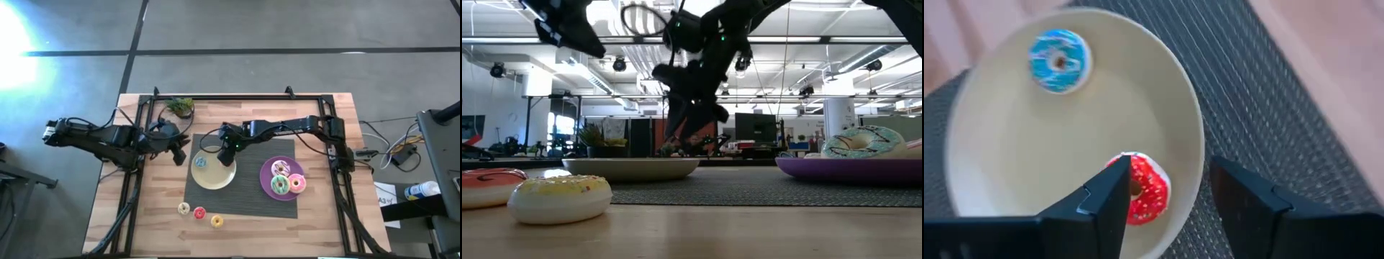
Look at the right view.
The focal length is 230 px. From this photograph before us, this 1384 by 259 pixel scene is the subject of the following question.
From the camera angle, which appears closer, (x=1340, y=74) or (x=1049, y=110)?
(x=1340, y=74)

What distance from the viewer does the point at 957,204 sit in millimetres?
178

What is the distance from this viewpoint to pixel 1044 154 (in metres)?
0.19

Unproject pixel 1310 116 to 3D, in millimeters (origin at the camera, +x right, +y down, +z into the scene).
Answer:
(108, -9, 158)

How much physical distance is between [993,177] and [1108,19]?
157 mm

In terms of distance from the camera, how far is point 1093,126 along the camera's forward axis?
182 millimetres

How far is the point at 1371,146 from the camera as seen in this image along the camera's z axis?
0.15 m

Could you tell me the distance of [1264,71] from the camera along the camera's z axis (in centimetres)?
16.7

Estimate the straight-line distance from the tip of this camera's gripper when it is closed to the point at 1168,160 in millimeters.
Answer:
54

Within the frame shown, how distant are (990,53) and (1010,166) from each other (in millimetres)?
93

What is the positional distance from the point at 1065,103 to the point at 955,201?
0.11 metres

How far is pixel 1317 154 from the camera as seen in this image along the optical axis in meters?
0.16

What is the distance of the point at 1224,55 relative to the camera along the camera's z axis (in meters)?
0.17

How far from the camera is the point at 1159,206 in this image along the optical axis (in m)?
0.15

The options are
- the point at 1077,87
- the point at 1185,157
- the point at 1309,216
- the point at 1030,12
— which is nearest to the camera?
the point at 1309,216

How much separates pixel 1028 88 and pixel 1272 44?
0.19 m

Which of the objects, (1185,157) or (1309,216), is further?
(1185,157)

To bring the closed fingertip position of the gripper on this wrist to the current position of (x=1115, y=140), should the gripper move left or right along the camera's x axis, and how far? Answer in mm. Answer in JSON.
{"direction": "left", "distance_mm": 39}

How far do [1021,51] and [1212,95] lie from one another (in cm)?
15.5

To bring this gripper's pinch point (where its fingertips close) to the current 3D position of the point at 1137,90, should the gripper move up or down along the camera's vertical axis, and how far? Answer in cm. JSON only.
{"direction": "up", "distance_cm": 4.8}

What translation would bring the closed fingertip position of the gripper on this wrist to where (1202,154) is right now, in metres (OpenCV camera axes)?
(0.021, -0.003, 0.039)

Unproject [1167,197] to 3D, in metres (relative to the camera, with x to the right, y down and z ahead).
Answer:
(0.010, 0.044, 0.152)

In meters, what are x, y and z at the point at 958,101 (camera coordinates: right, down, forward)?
(-0.156, -0.023, 0.186)

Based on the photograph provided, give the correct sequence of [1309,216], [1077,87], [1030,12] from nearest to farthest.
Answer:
[1309,216] → [1077,87] → [1030,12]

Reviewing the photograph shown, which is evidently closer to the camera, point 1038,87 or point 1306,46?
point 1306,46

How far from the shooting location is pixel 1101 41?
0.17 metres

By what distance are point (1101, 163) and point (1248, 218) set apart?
0.13 metres
